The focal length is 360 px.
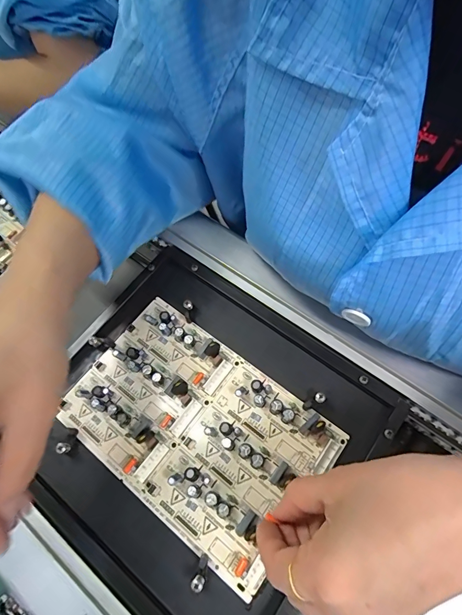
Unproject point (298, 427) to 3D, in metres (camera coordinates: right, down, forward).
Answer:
(0.054, 0.097, 0.293)

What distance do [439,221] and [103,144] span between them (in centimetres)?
22.5

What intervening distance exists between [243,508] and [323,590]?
0.392 feet

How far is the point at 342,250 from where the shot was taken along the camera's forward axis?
0.741ft

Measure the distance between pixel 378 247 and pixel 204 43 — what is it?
16.8cm

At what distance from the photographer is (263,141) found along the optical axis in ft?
0.72

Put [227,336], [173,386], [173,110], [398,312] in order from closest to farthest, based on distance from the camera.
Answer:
[398,312] → [173,110] → [173,386] → [227,336]

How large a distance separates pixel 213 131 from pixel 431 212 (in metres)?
0.17

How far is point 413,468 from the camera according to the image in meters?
0.18

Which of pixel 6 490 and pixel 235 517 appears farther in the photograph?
pixel 235 517

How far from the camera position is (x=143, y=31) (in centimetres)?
24.3

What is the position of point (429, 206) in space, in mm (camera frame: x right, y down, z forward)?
(97, -50, 178)

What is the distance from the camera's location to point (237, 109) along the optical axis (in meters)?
0.26

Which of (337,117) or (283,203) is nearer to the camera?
(337,117)

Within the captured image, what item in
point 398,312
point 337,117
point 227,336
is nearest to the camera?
point 337,117

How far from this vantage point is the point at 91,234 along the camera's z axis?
0.827 feet

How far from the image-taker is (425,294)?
0.21 metres

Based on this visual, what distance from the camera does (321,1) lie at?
0.590ft

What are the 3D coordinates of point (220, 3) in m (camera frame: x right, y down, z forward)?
(-0.007, -0.180, 0.211)

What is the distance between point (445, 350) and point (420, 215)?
10.4 centimetres

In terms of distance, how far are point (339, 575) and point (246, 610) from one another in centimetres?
13.4

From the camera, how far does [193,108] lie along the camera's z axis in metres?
0.26
